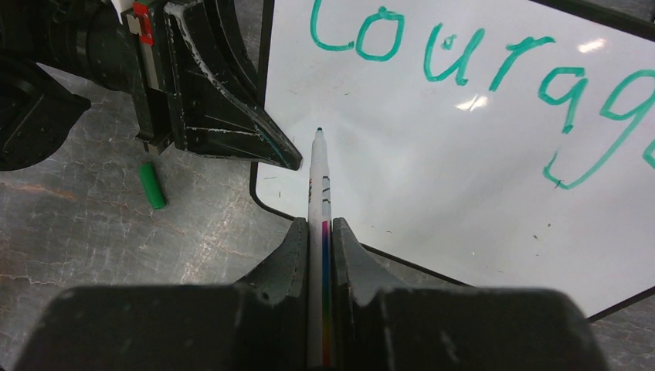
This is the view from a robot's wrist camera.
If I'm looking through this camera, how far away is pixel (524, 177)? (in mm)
197 mm.
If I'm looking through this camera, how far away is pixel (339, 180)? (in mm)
239 mm.
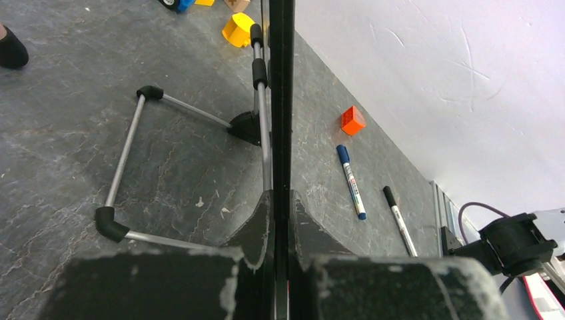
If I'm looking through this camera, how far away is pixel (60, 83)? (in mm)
226 mm.
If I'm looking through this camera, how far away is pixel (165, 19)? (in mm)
374 mm.
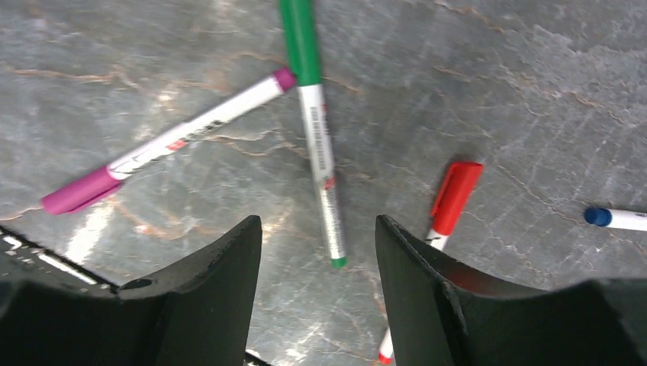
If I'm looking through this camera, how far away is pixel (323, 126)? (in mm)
156 mm.
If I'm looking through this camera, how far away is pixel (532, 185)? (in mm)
181 mm.
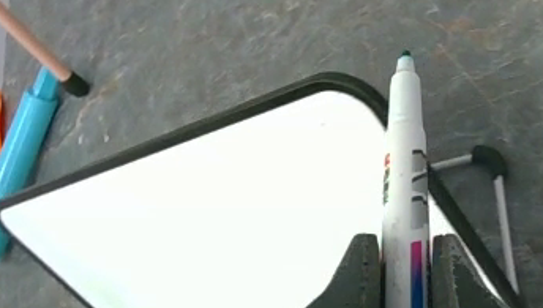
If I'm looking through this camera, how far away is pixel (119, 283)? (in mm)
428 mm.
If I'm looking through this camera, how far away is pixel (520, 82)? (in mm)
372 mm.
